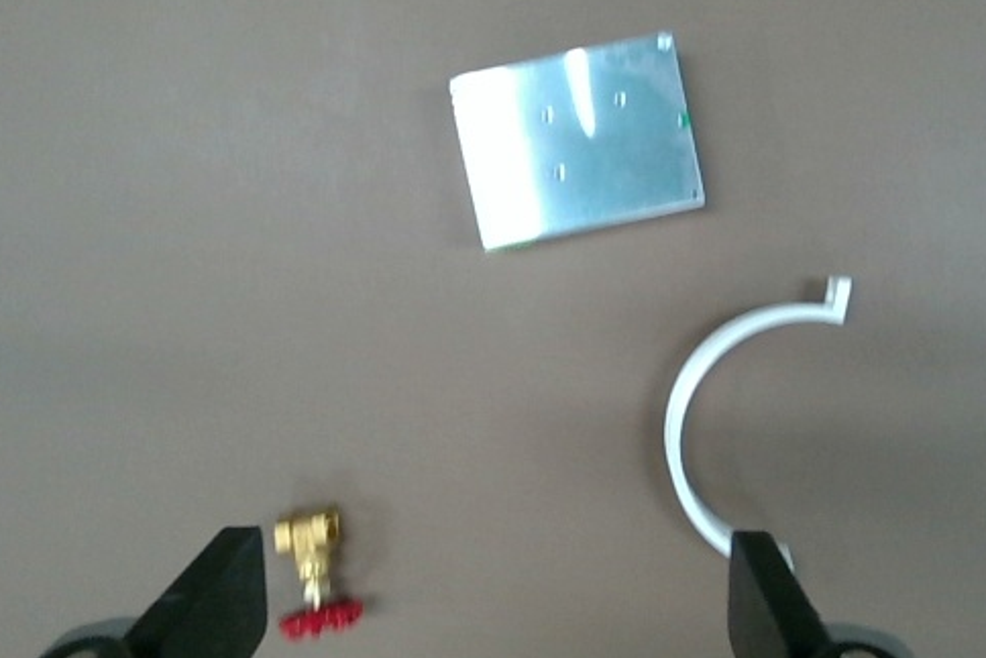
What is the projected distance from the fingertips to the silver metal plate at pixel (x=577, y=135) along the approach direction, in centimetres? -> 29.8
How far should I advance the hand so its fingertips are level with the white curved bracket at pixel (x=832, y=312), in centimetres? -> 30.3
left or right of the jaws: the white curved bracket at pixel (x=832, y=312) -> right
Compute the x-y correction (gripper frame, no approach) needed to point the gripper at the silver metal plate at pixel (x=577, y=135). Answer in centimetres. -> right: 2.7, up: 11.6
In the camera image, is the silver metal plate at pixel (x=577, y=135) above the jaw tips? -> yes
